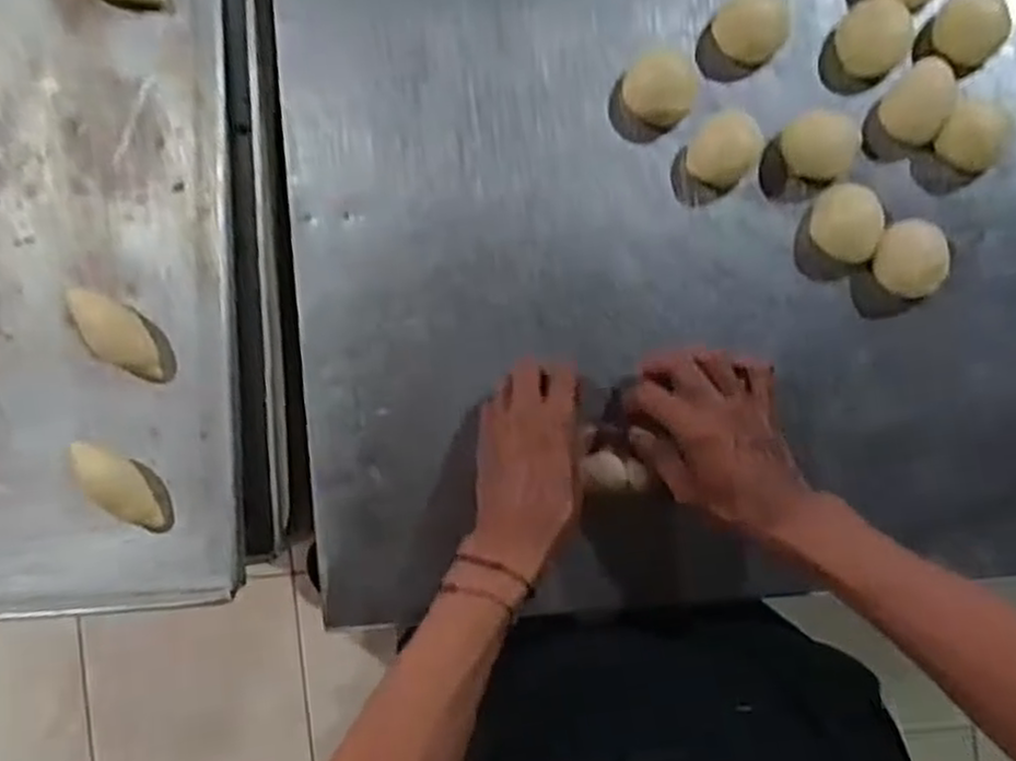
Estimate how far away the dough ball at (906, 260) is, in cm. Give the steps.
Opposite edges: (911, 218), (910, 302)
Real size ≈ 6.2 cm
Apparent size = √((911 − 910)² + (302 − 218)²) = 84 px
Focal length ≈ 800 px
Depth = focal length × real size / apparent size = 800 × 6.2 / 84 = 59.0 cm
